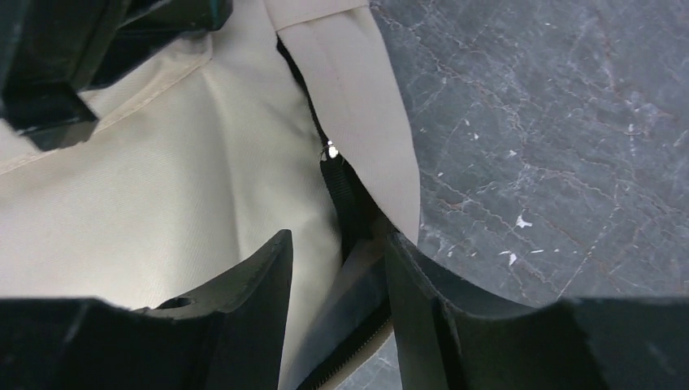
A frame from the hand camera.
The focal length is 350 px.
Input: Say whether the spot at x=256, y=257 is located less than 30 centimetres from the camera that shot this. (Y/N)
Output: Y
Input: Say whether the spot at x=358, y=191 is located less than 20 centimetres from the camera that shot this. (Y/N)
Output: Y
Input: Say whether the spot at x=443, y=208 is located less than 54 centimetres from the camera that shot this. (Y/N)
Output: Y
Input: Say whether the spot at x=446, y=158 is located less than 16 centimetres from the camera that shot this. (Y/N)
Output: N
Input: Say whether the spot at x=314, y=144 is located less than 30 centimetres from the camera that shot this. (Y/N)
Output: Y
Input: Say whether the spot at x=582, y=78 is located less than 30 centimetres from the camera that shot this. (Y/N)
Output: Y
